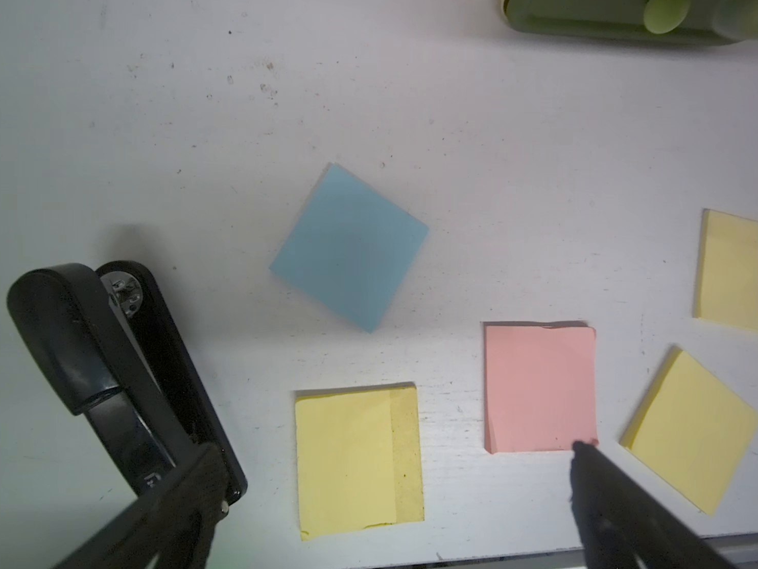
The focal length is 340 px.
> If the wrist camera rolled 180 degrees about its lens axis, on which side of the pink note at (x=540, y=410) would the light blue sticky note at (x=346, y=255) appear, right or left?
right
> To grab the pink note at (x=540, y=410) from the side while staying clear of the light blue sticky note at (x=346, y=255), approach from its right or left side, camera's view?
right
